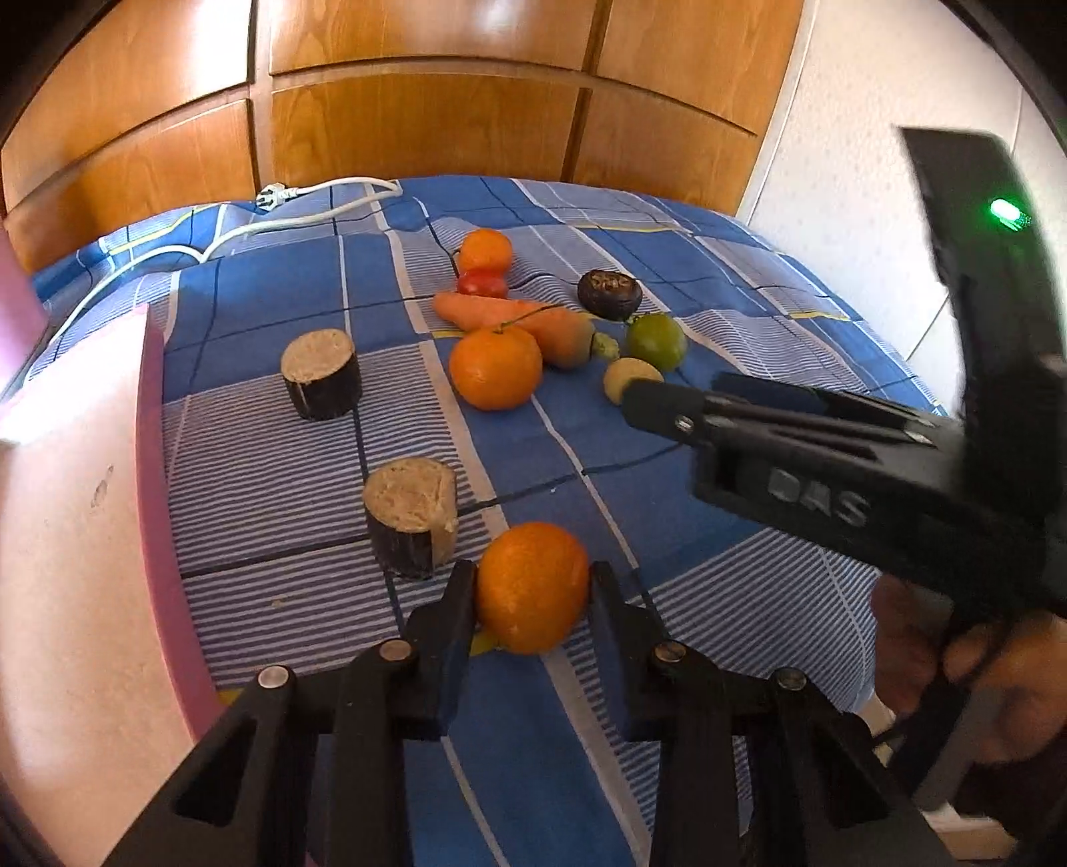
what depth is the orange fruit at (531, 591) at
10.1 centimeters.
I'm curious how wide the orange fruit at (531, 591) is.
3.1 centimeters.
